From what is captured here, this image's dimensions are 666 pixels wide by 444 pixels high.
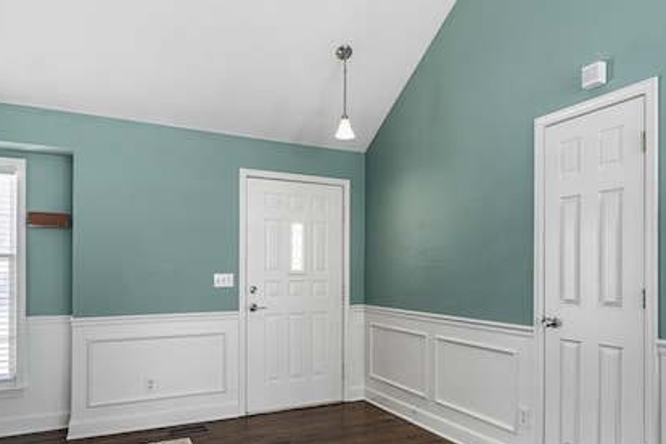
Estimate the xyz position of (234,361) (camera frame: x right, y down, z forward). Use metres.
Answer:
(-0.86, 1.24, 4.53)

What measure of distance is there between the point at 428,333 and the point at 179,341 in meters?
2.11

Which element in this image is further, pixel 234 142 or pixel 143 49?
pixel 234 142

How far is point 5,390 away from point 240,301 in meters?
1.87

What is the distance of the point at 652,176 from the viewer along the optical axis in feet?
7.81

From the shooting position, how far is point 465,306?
3.65 metres

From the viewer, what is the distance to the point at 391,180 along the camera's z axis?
4726 millimetres

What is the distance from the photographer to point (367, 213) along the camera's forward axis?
16.9 ft

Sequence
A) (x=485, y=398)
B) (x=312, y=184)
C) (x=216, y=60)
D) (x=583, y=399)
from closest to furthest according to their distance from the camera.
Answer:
(x=583, y=399), (x=485, y=398), (x=216, y=60), (x=312, y=184)

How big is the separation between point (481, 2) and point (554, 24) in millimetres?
756

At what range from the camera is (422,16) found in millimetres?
3985

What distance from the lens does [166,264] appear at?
14.5ft

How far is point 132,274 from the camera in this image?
430 cm

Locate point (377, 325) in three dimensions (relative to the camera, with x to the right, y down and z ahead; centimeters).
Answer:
(43, 100, 482)

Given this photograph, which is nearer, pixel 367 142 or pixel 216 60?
pixel 216 60

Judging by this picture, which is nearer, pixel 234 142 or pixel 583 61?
pixel 583 61

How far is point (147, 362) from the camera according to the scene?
4286 millimetres

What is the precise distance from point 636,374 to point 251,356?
318 centimetres

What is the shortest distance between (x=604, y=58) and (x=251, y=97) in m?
2.72

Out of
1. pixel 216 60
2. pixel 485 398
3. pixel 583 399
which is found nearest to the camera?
pixel 583 399

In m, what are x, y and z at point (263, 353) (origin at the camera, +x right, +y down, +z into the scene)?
(-0.63, 1.20, 4.64)

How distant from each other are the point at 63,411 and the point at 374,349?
266 cm

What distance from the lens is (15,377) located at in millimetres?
4158
